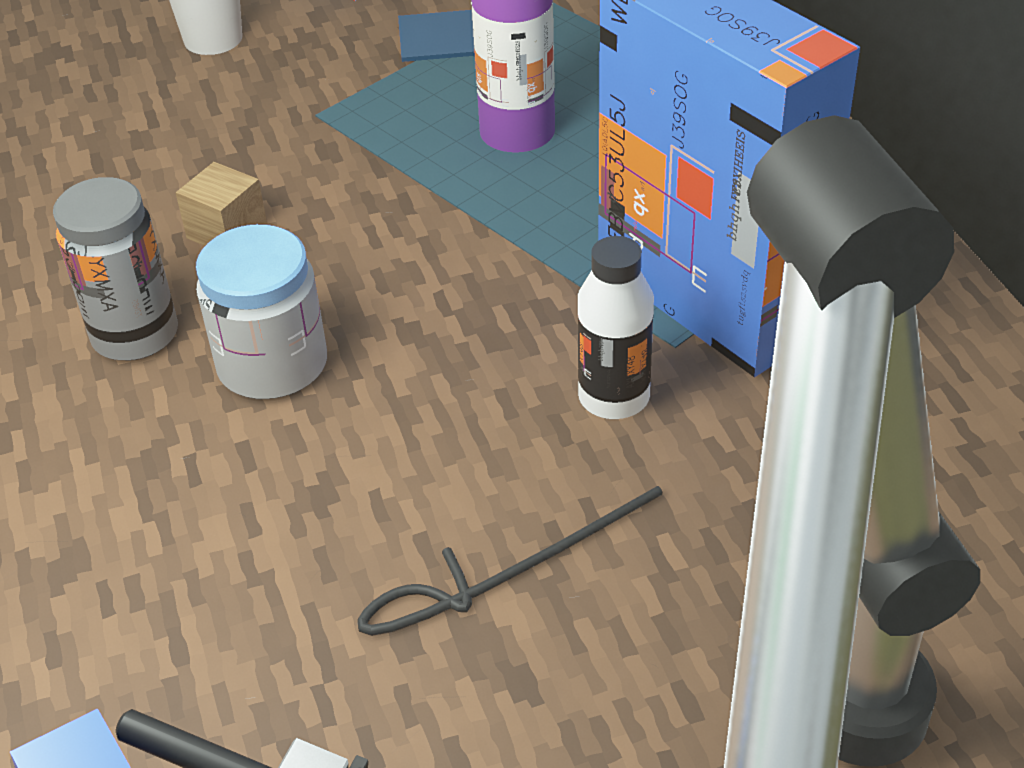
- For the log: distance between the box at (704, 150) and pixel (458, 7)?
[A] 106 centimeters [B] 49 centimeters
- B
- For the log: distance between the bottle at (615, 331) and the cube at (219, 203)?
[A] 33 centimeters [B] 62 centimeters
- A
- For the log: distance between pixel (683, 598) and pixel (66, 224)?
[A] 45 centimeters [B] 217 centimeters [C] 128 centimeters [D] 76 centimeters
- A
